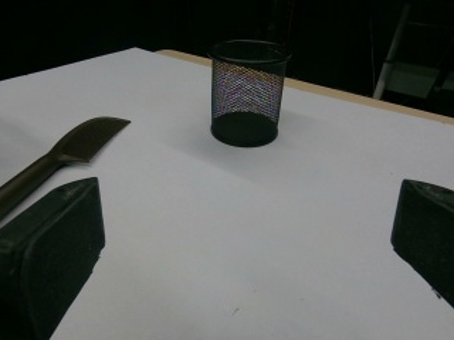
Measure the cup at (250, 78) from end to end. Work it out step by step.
Actual size ≈ 12.7 cm
Edges: (250, 40), (250, 146)
Apparent size = 146 − 40 = 106 px
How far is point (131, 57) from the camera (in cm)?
62.0
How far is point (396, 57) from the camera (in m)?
1.525
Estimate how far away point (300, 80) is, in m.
2.070
